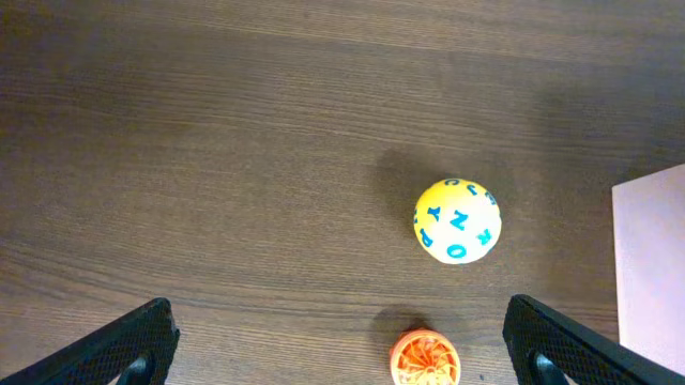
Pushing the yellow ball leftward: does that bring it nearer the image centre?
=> Yes
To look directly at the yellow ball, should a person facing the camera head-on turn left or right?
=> Left
